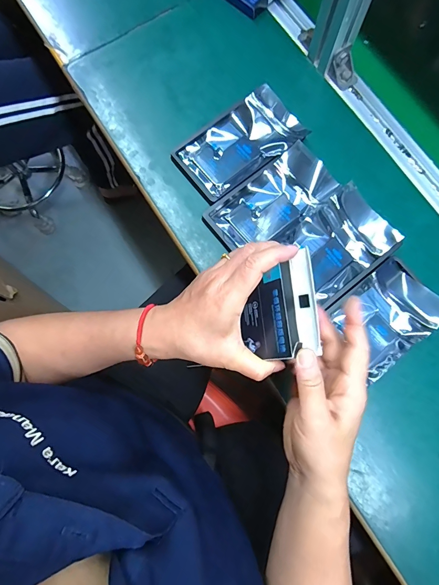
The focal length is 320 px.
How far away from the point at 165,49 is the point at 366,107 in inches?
11.54

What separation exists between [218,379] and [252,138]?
78.5 centimetres

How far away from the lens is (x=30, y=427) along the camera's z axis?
22.1 cm

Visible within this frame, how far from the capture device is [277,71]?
1.515 feet

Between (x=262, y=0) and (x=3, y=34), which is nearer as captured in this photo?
(x=262, y=0)

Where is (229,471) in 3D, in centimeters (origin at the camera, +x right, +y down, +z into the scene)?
(1.5, 26.9, 48.7)

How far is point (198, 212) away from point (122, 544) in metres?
0.336

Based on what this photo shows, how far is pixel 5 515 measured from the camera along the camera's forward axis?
0.160 m

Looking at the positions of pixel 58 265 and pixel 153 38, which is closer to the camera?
pixel 153 38

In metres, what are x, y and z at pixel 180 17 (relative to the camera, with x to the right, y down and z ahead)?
(-0.057, -0.399, 0.468)

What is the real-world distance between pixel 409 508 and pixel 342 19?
559 mm

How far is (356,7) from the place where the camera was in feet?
1.222

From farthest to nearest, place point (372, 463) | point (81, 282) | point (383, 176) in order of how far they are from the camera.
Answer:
point (81, 282) → point (383, 176) → point (372, 463)

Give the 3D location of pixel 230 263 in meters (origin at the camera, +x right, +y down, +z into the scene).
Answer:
(0.010, -0.026, 0.289)

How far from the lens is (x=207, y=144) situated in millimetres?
428

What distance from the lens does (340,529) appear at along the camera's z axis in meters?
0.265

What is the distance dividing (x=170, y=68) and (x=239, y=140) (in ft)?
0.487

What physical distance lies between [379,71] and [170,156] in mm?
332

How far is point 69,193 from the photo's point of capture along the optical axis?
1.158 metres

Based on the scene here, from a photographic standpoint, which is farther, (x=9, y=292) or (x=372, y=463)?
(x=9, y=292)

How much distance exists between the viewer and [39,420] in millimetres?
230

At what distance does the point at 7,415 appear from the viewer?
0.720 ft

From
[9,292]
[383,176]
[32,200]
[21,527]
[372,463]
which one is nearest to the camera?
[21,527]
